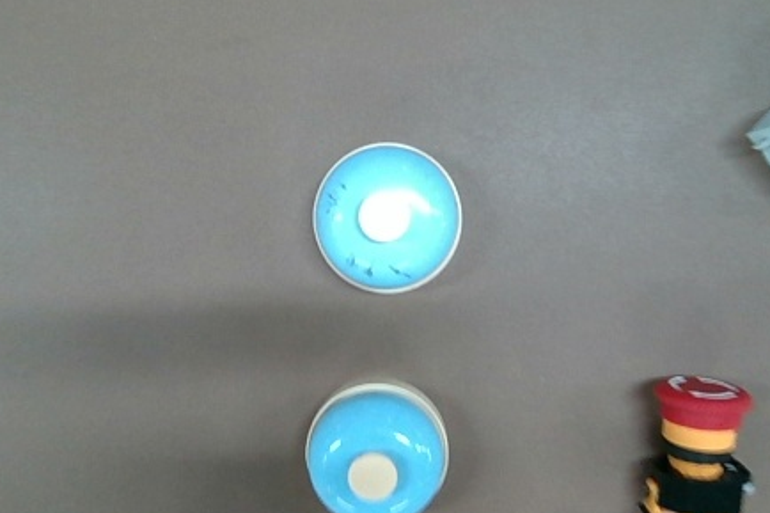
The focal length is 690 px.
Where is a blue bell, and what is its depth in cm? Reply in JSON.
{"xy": [375, 457], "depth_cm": 27.8}
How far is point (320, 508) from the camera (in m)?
0.319
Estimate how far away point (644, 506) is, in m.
0.308
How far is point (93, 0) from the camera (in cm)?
29.4
